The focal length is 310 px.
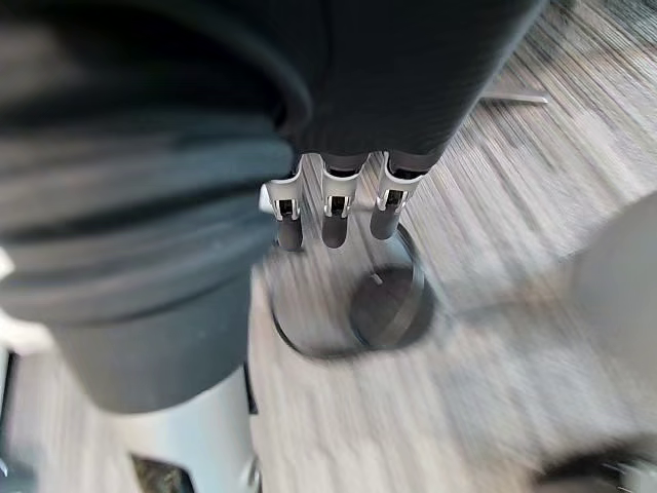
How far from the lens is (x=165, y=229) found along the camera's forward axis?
52 millimetres

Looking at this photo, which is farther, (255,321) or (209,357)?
(255,321)

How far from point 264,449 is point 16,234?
0.761m

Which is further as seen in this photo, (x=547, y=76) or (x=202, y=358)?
(x=547, y=76)

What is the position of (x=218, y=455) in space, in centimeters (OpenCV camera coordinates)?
(-2.0, 3.9, 6.1)

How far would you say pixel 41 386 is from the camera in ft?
3.955

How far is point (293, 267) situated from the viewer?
0.751 m

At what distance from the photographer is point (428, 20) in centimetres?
5.0

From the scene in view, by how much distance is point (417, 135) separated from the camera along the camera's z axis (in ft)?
0.259

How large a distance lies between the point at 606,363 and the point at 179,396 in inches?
22.73

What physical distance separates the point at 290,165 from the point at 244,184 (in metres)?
0.017

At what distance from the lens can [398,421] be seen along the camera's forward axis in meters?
0.546

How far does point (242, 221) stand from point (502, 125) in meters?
0.677

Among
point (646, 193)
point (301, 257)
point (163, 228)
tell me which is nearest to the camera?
point (163, 228)

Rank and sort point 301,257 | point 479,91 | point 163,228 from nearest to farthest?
point 163,228, point 479,91, point 301,257

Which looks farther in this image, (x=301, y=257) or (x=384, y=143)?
(x=301, y=257)

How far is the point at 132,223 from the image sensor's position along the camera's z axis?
49mm

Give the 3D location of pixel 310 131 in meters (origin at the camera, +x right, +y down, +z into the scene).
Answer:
(-0.002, -0.031, 0.075)

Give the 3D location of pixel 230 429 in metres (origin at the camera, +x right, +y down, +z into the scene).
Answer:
(-0.018, 0.035, 0.064)

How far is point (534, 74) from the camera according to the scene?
1.881ft

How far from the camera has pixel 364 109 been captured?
6.7 cm

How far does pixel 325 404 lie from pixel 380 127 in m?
0.637

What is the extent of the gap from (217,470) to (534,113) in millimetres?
715
